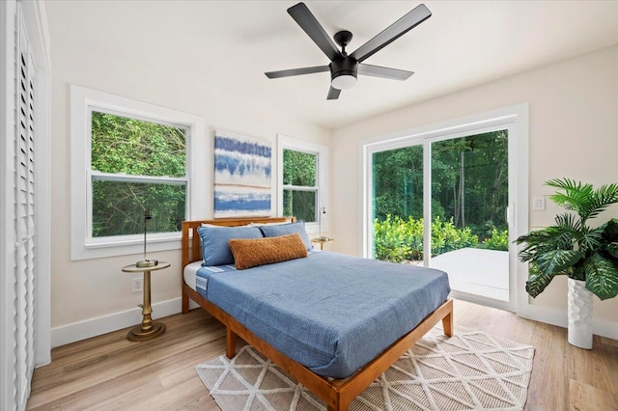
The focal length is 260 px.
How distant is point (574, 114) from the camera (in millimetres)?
2453

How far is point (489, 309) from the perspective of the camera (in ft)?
9.62

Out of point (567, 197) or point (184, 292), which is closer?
point (567, 197)

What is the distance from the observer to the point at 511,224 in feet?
9.25

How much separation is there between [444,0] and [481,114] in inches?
65.0

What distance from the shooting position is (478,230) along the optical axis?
3188mm

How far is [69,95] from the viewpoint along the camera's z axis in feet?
7.34

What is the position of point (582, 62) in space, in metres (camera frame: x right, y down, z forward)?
(2.51, -1.31, 2.41)

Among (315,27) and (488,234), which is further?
(488,234)

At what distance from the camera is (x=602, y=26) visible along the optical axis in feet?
6.64

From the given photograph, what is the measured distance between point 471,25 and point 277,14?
146 cm

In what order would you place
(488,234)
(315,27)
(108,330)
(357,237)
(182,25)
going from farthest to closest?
(357,237) > (488,234) > (108,330) > (182,25) > (315,27)

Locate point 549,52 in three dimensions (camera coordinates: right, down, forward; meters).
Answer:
(2.16, -1.37, 2.36)

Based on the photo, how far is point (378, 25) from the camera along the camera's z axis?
199cm

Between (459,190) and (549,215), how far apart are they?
3.08 ft

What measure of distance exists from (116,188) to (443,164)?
378cm

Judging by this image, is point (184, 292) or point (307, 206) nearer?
point (184, 292)

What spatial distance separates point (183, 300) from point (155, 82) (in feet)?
7.53

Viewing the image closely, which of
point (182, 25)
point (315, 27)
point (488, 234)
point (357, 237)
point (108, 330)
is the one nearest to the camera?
point (315, 27)

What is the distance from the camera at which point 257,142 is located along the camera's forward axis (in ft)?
11.5

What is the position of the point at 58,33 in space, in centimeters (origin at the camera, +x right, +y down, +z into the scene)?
(-199, -137, 209)

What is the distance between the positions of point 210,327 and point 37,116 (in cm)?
218

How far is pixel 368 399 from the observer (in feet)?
5.14
